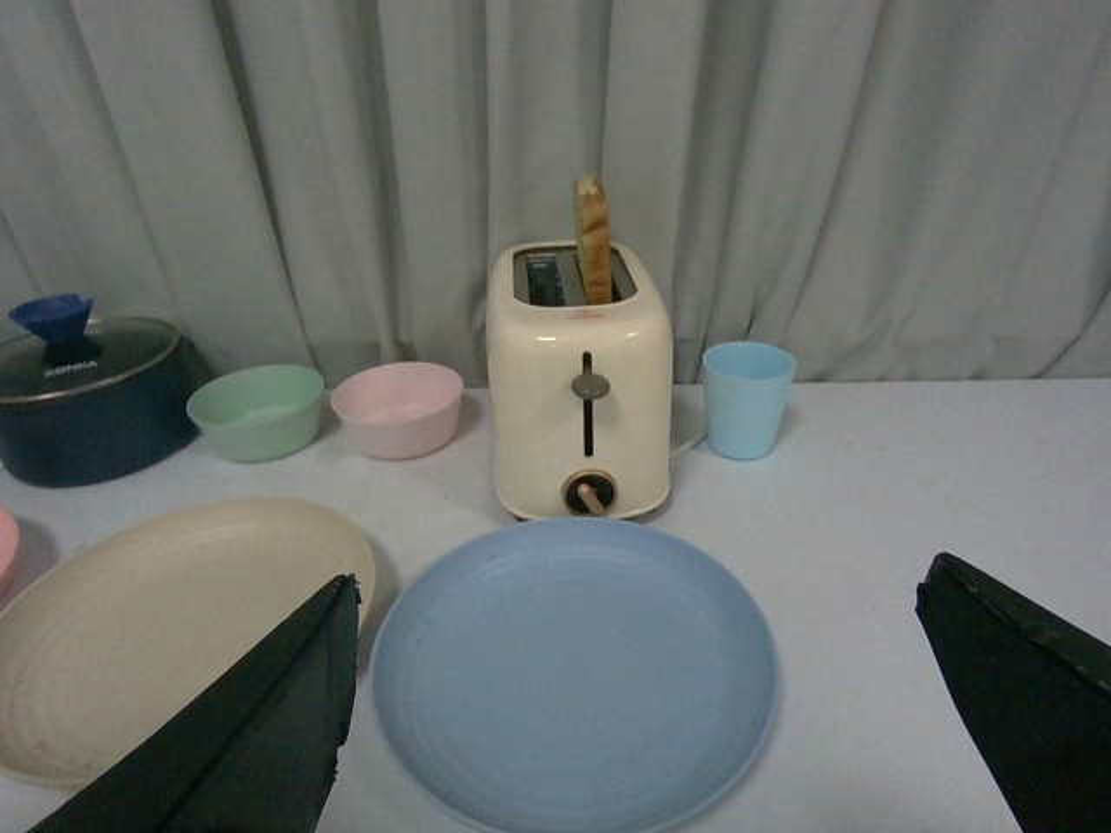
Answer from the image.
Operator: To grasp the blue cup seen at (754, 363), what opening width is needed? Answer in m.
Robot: 0.066
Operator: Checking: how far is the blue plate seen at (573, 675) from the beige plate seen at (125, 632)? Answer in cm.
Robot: 28.6
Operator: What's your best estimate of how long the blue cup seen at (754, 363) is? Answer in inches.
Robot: 4.1
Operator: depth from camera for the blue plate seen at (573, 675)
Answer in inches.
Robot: 15.9
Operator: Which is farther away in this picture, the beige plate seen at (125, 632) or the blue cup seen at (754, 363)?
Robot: blue cup
